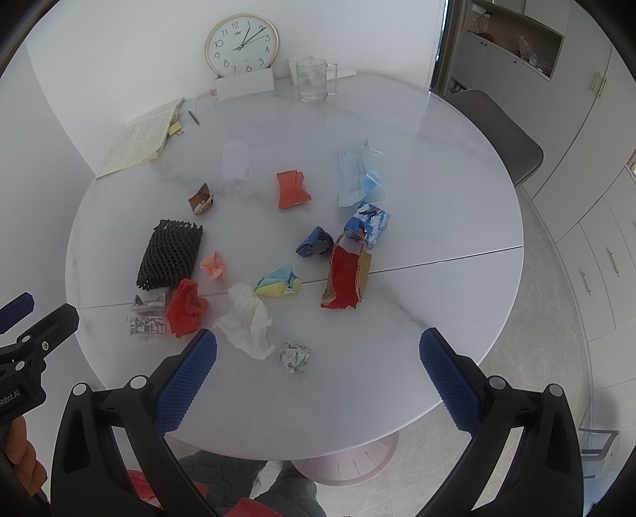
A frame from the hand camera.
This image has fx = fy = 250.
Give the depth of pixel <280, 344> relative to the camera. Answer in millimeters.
312 mm
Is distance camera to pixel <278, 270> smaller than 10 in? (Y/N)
N
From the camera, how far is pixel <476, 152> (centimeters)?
49.5 cm
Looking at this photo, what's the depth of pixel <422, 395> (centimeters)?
27.0 cm
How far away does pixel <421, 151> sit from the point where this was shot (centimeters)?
48.6 cm
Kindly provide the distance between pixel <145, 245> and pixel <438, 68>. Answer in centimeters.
318.4 cm
